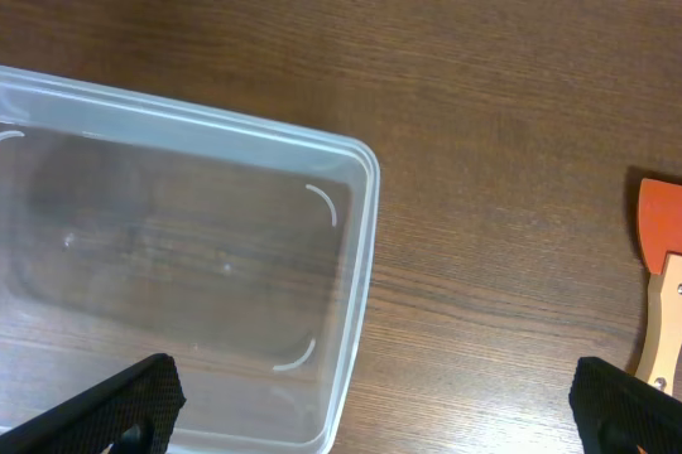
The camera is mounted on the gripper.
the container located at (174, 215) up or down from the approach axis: down
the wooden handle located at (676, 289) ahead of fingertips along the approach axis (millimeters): 195
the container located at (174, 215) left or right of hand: left
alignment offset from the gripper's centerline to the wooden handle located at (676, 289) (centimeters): right 23, down 10
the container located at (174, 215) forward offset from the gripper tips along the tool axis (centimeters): 23
